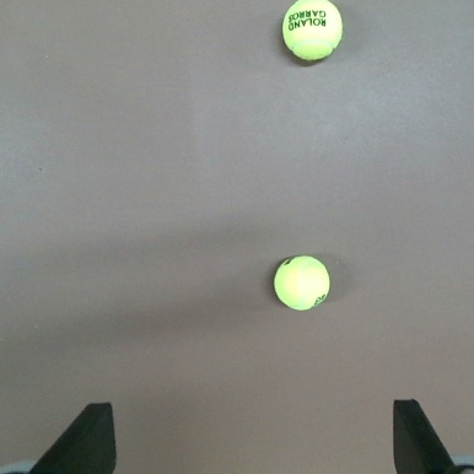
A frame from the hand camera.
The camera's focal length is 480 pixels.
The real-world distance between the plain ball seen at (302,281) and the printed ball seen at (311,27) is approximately 11.5 inches.
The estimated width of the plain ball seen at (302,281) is 2.9 inches.
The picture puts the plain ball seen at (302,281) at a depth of 22.9 inches.
